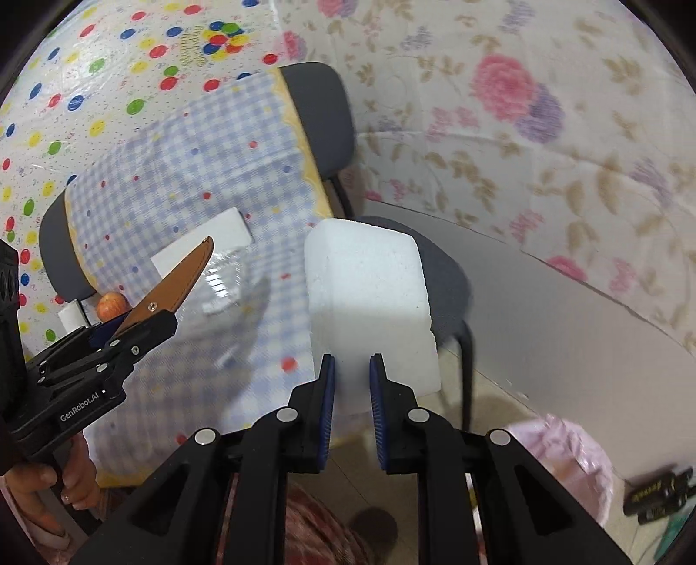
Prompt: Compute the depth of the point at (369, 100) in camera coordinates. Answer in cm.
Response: 48cm

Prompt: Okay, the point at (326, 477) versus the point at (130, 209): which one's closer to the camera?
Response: the point at (130, 209)

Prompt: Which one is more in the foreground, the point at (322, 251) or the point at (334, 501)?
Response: the point at (322, 251)

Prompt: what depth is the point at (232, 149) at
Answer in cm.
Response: 41cm

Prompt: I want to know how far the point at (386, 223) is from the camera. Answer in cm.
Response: 44cm

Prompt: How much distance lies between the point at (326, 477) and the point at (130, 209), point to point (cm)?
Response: 74cm

